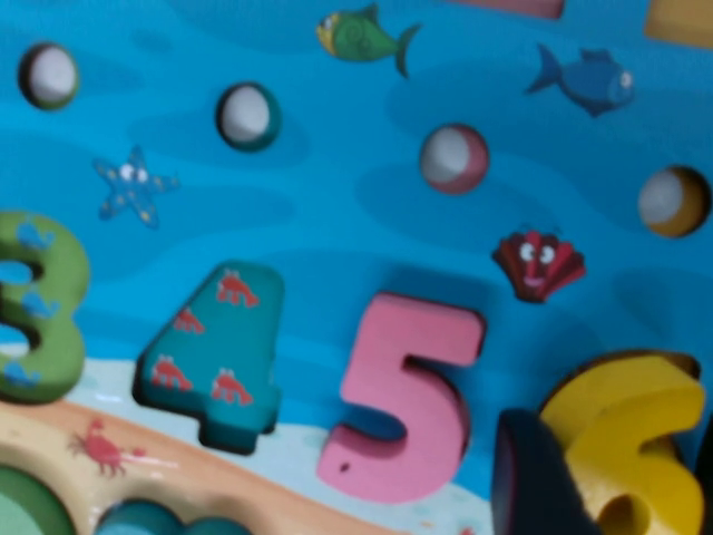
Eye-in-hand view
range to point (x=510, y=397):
12.7 cm
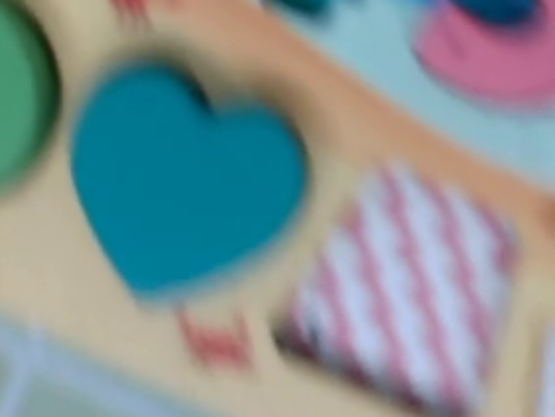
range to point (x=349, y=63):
18.0 cm
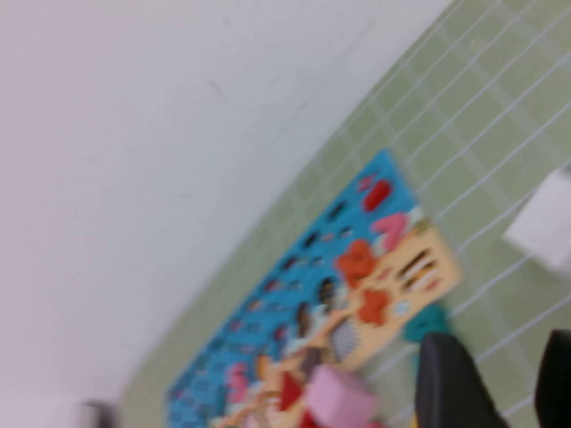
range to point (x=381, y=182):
48.1 cm
